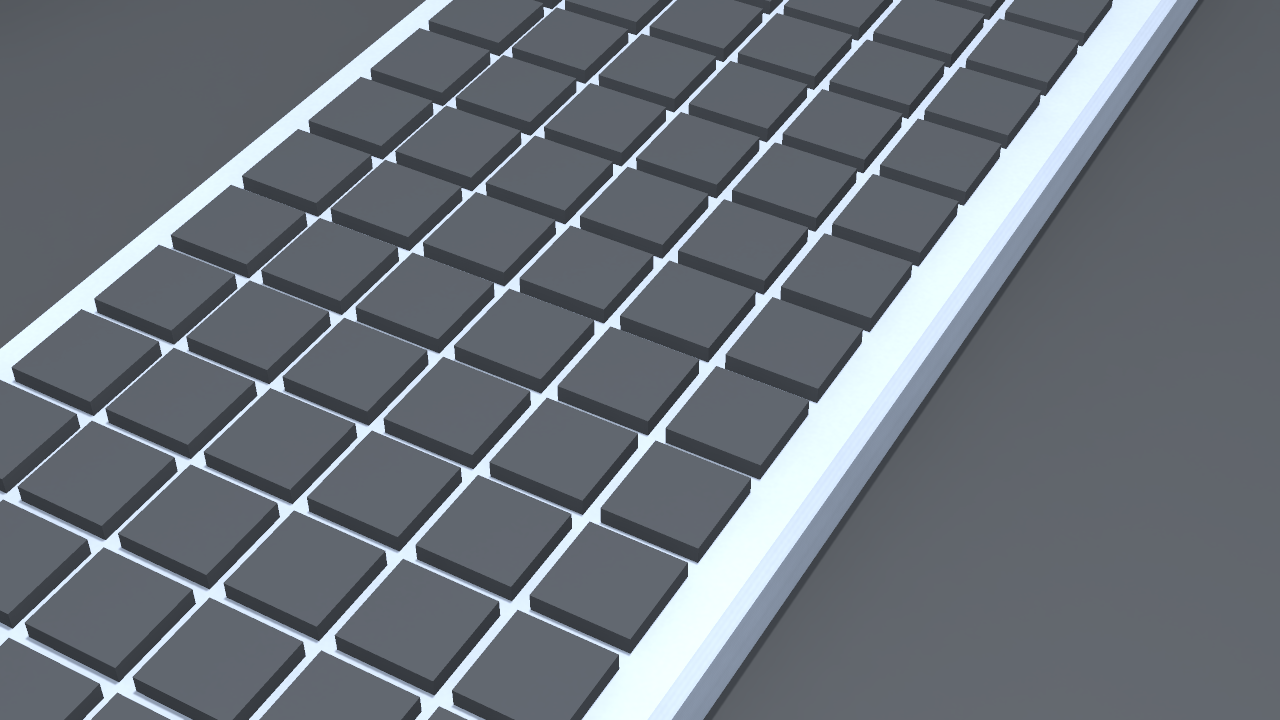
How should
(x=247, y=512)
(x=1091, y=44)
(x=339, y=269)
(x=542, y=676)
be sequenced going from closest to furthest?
1. (x=542, y=676)
2. (x=247, y=512)
3. (x=339, y=269)
4. (x=1091, y=44)

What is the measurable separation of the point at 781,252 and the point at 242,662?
0.377 feet

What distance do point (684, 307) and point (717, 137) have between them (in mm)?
47

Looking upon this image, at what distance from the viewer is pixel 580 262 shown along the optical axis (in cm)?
32.8

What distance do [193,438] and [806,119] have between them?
126mm

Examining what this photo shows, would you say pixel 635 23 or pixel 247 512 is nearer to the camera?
pixel 247 512

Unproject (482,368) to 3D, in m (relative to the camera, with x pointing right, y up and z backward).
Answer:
(-0.025, -0.001, -0.313)

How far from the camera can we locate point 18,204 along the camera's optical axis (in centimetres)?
36.9

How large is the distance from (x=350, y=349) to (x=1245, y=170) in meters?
0.173

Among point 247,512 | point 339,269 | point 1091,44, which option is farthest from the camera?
point 1091,44

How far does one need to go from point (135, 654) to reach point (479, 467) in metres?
0.057

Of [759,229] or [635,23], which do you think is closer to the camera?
[759,229]

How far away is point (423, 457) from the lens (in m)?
0.295

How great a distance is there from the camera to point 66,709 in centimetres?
26.1

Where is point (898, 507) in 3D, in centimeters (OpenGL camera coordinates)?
(4.0, -2.3, -31.0)

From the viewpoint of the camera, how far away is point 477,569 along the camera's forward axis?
27.8cm

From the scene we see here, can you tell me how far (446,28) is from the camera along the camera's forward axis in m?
0.383

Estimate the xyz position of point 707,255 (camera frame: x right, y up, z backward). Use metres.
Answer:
(0.011, 0.017, -0.330)

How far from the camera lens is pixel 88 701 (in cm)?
26.3

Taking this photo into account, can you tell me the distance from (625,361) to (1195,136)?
13.7 cm

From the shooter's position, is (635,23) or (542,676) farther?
(635,23)

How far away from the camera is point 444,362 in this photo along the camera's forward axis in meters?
0.310

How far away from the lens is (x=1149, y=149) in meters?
0.379
